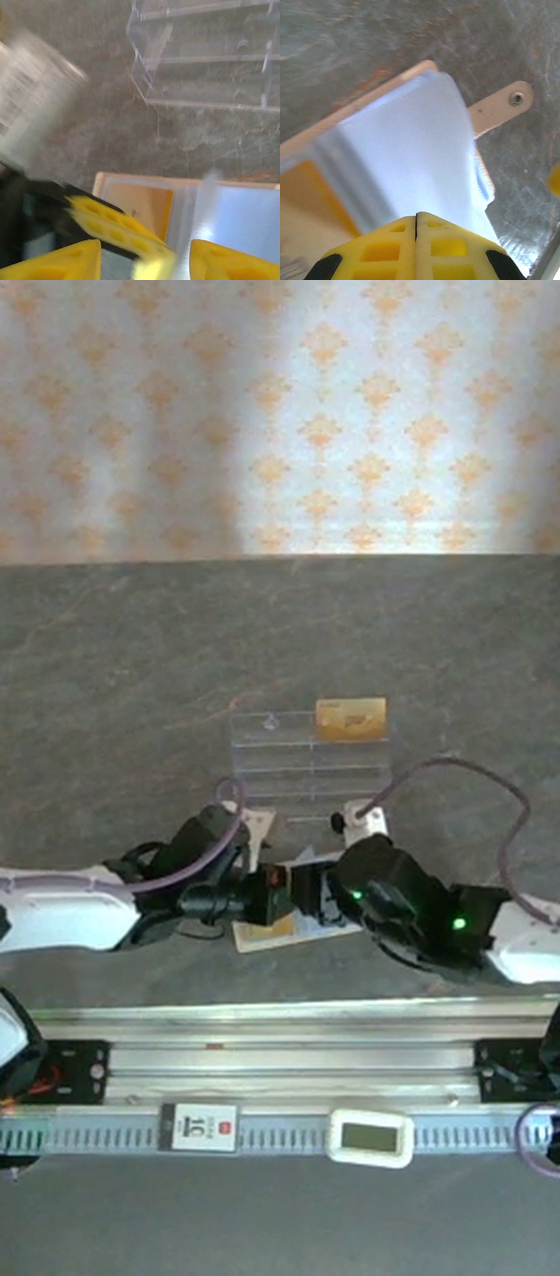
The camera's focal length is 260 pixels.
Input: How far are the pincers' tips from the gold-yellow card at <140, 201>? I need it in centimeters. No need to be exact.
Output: 10 cm
